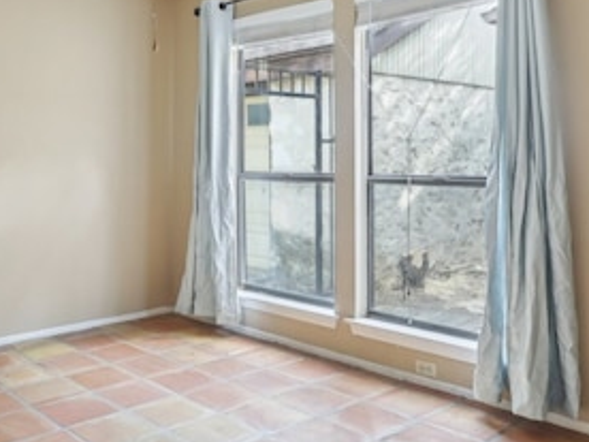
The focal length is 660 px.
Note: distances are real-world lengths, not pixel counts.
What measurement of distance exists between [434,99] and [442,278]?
38.3 inches

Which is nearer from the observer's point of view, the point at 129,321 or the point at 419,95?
the point at 419,95

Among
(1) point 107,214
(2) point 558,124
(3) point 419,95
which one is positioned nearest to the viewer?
(2) point 558,124

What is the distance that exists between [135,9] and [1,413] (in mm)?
3038

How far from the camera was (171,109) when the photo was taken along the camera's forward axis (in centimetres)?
511

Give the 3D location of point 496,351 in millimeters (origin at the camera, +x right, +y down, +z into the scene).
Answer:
(910, 588, 3344)

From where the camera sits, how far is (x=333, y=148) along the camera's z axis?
4165 mm

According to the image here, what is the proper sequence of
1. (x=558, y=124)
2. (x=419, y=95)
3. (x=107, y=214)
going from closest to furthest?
(x=558, y=124), (x=419, y=95), (x=107, y=214)

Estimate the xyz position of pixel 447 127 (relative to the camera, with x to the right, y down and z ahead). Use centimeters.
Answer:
(80, -52, 368)

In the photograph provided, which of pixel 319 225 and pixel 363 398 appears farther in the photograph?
pixel 319 225

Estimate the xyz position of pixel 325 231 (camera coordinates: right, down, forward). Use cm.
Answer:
(18, 6, 435)

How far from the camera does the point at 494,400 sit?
3.36 metres

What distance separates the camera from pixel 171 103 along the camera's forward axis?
5.10 m

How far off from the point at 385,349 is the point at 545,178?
4.45 ft

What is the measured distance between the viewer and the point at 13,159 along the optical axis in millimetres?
4172

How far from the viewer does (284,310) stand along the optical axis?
443 cm

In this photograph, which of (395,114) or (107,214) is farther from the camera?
(107,214)

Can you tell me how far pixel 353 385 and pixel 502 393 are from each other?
0.76 metres

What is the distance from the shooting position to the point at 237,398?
3.49 metres

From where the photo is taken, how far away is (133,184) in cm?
491

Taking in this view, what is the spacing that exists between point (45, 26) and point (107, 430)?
8.92 feet

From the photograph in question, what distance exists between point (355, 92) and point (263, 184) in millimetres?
1103

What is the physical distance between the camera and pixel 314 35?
13.6 feet
